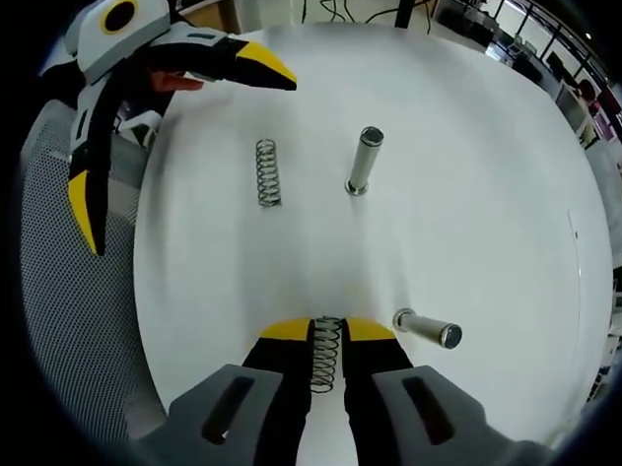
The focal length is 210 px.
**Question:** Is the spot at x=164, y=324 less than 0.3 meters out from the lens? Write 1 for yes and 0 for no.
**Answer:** 1

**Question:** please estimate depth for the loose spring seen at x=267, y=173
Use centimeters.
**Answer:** 15.1 centimeters

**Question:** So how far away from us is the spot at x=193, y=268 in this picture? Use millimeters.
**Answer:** 137 millimeters

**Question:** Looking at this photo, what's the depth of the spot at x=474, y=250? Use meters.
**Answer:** 0.130 meters

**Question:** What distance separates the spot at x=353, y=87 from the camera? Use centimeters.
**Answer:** 17.8 centimeters

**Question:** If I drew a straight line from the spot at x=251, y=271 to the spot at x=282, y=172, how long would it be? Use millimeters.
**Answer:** 76 millimeters

